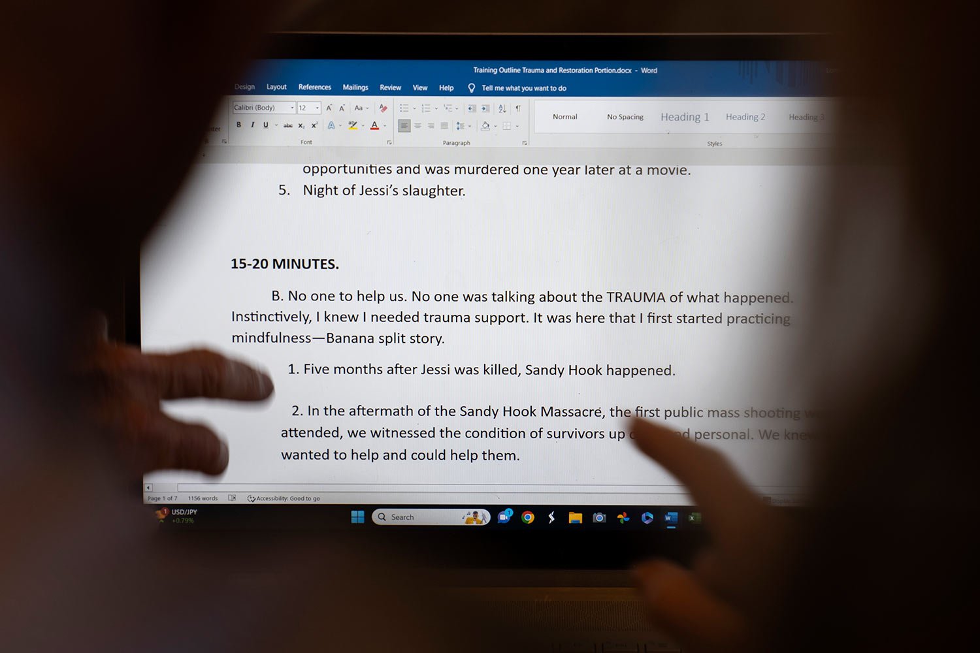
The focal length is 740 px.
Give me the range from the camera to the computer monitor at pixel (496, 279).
11.8 in

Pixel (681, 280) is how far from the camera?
11.7 in

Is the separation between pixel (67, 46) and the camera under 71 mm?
No

